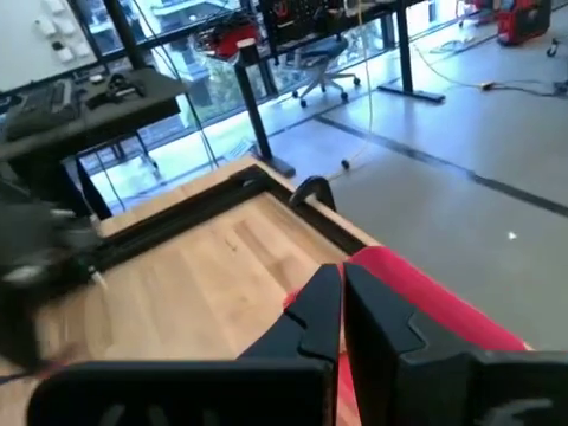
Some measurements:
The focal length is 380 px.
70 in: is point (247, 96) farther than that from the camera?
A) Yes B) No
A
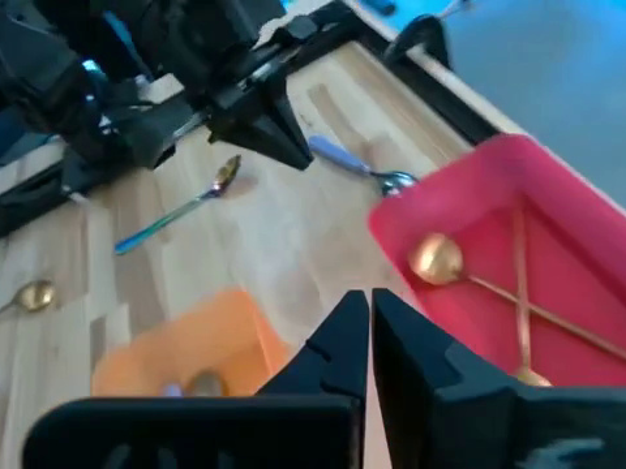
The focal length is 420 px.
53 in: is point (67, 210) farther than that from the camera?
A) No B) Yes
A
